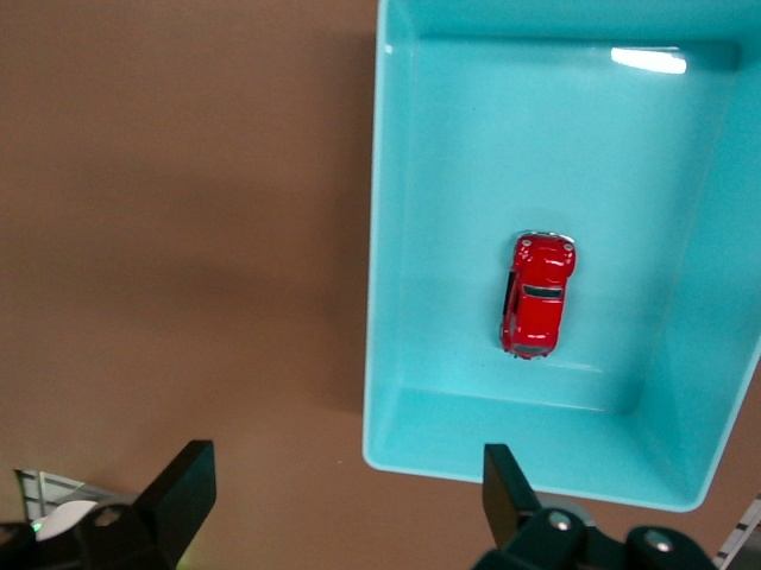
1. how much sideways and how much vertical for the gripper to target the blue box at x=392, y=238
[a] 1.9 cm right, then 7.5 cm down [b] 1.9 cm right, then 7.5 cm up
b
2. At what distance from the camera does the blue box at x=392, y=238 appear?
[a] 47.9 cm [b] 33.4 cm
b
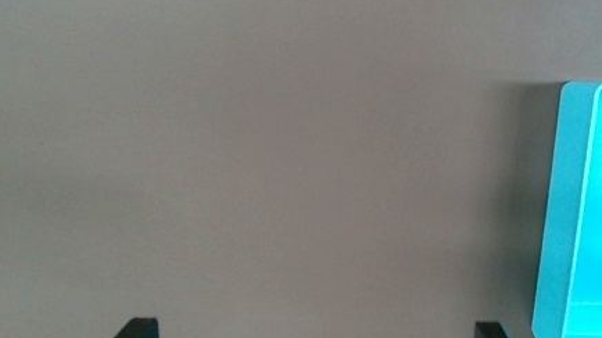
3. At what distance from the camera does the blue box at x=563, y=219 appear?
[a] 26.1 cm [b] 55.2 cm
b
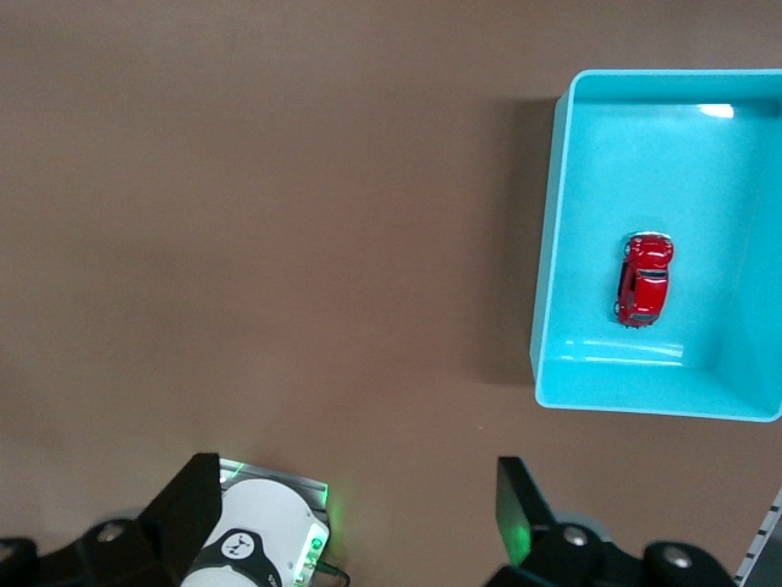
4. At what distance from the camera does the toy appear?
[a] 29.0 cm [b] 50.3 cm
b
